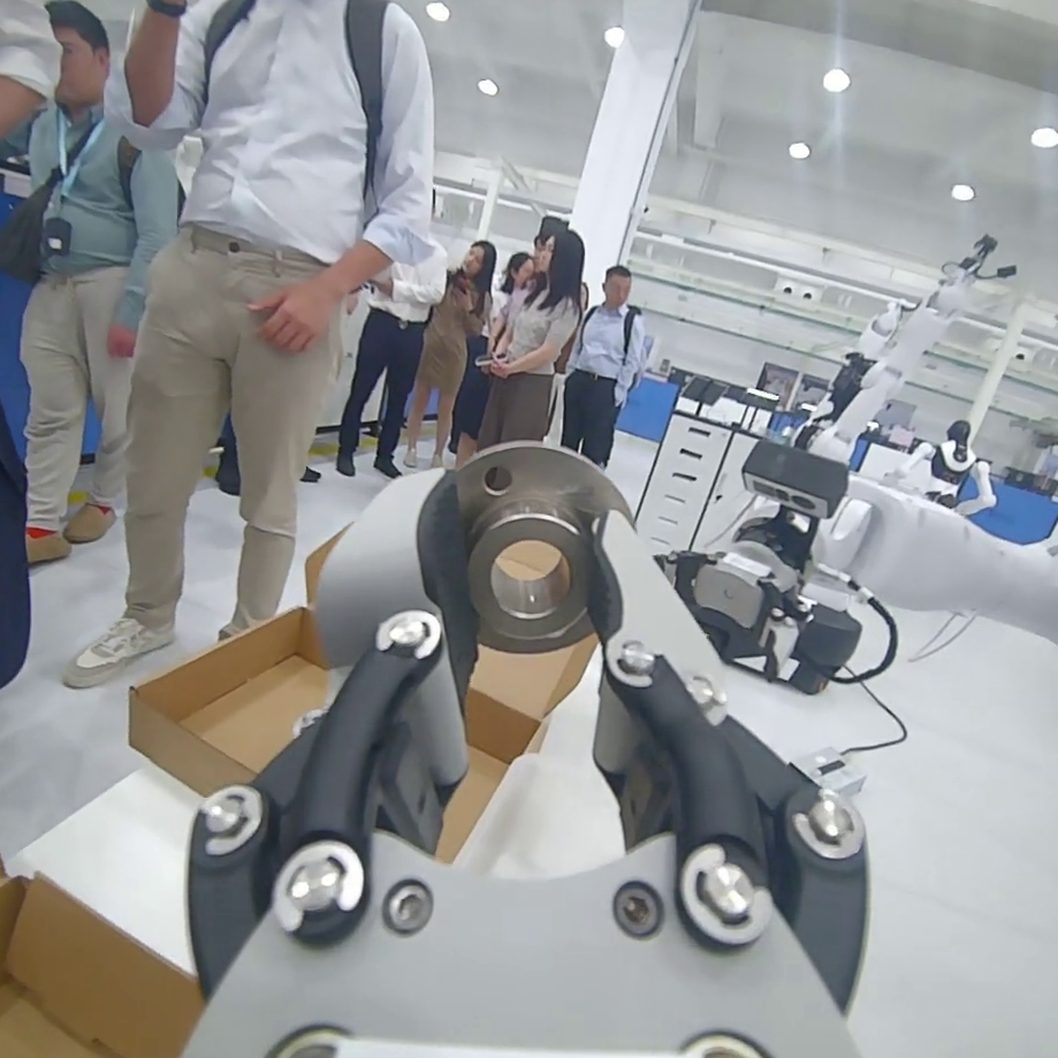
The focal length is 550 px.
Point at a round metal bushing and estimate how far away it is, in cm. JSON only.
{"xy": [532, 494], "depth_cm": 13.6}
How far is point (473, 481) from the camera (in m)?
0.13
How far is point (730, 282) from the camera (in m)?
5.25
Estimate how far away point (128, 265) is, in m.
1.58
